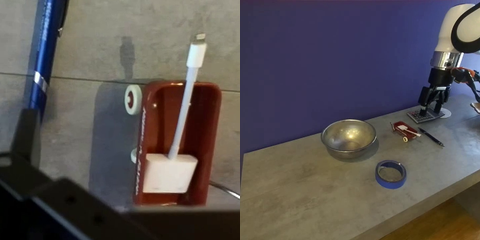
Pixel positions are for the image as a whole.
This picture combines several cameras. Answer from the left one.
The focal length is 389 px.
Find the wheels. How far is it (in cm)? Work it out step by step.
Location: (133, 99)
Endpoints: (131, 115), (133, 84)
Span in pixels = √((133 - 131)² + (115 - 84)²) = 31 px
Physical span ≈ 2.1 cm
Depth = focal length × physical span / span in pixels = 389 × 2.1 / 31 = 26.4 cm
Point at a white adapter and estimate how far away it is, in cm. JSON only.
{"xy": [170, 174], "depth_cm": 25.4}
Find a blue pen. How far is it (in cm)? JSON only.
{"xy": [48, 18], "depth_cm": 23.8}
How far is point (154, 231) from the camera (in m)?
0.086
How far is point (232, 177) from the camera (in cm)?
32.1
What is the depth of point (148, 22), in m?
0.263
